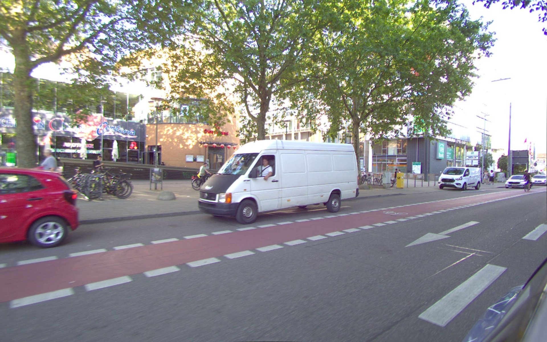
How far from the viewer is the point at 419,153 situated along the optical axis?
4620 cm

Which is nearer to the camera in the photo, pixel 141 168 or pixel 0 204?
pixel 0 204

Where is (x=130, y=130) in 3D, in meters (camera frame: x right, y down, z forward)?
(-18.46, -4.73, 37.41)

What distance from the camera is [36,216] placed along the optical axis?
5233 mm

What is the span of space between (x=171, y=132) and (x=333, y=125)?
20916 mm

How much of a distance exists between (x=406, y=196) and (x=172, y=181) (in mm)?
16769

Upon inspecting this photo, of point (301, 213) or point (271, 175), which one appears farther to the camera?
point (301, 213)

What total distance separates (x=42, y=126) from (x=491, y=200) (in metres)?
41.2

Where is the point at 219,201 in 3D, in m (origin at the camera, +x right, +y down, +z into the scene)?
(-1.41, 0.91, 7.91)

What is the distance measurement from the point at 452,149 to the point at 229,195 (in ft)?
185

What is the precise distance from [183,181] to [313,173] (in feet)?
50.3

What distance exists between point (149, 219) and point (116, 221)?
88 centimetres

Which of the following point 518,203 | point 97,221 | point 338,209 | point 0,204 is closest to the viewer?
point 0,204

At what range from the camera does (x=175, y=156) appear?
37.2m

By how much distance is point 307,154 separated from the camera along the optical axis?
9.72 m

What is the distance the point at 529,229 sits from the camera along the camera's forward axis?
7427 mm

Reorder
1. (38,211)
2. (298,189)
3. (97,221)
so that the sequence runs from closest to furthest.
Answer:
1. (38,211)
2. (97,221)
3. (298,189)

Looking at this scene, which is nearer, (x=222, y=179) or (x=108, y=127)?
(x=222, y=179)

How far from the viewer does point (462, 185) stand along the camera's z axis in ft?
78.0

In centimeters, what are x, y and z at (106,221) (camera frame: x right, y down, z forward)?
(-464, 145, 802)

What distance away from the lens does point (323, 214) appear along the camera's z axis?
981 centimetres

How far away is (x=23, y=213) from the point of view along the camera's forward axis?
5.12 m

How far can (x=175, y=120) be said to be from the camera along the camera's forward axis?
128ft
